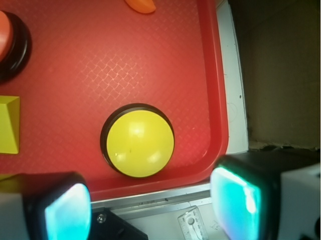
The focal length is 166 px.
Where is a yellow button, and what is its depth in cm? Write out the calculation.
Location: (139, 142)
Edges: (137, 103), (137, 178)
Size in the image = 178 - 103 = 75 px
Actual size ≈ 7.7 cm
Distance = focal length * actual size / size in the image = 166 * 7.7 / 75 = 17.0 cm
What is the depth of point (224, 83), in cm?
20.4
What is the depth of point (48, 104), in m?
0.17
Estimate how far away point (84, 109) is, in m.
0.18
